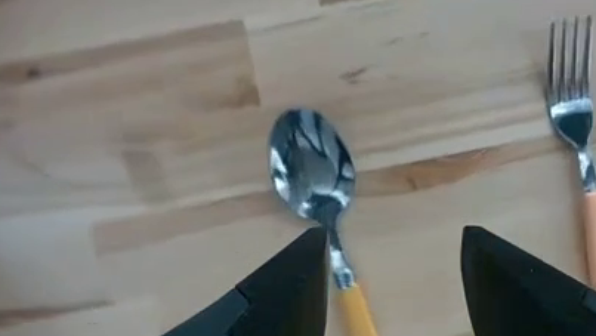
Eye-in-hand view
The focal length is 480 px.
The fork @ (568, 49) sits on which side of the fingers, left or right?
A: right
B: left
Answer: A
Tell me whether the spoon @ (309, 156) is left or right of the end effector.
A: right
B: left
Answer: B
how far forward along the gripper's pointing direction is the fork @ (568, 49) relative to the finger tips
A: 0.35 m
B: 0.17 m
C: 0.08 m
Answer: B
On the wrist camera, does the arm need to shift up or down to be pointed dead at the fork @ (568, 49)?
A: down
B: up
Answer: B
